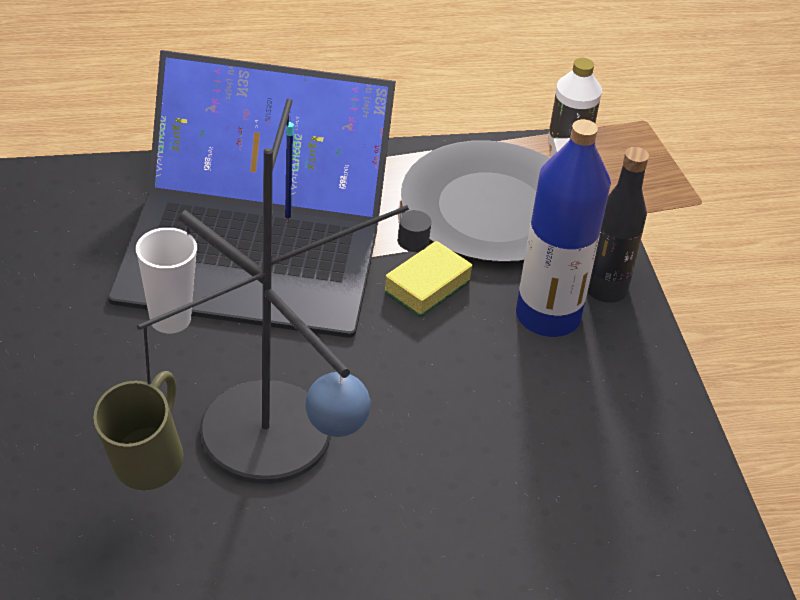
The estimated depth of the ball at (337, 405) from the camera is 1.48 metres.
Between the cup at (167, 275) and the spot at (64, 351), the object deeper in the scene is the spot at (64, 351).
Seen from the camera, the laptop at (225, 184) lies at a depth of 2.05 metres.
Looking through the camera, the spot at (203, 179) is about 2.05 metres away.
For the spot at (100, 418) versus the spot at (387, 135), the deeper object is the spot at (387, 135).
